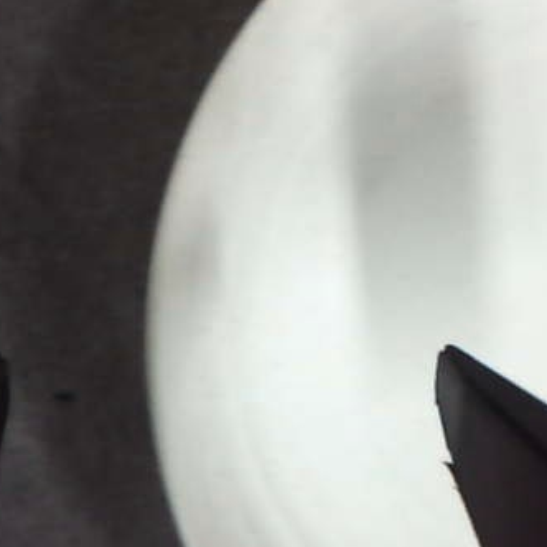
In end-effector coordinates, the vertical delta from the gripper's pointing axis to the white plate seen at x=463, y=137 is 2.3 centimeters up.
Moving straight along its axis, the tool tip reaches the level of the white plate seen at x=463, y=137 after 5.9 centimeters.
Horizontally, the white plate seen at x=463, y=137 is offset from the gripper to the right.
